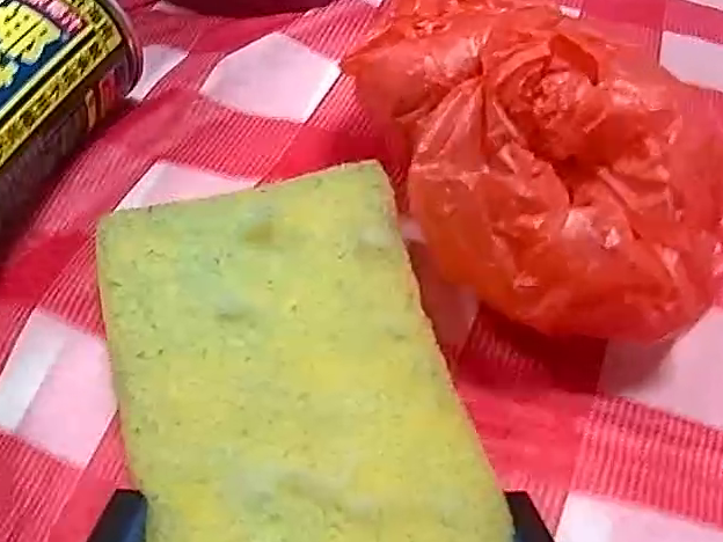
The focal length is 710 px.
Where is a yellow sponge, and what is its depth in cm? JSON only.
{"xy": [306, 453], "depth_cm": 11.0}
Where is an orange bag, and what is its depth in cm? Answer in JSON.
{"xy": [576, 187], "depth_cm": 12.1}
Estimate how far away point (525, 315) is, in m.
0.125
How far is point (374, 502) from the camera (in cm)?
10.3
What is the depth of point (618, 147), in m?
0.117
